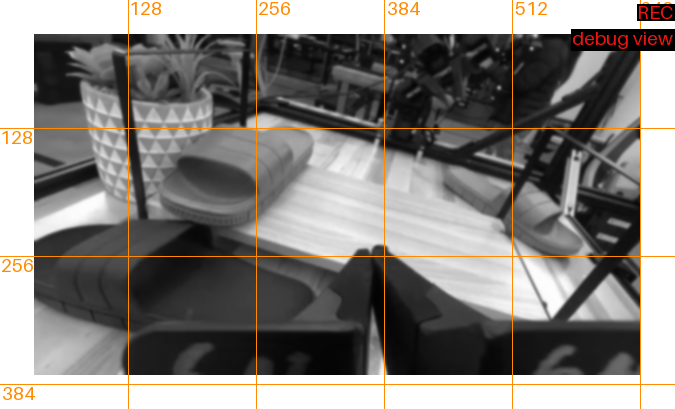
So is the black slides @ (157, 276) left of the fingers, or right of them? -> left
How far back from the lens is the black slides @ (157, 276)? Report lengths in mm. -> 235
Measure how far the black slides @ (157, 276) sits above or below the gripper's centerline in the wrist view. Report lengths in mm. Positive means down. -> +74
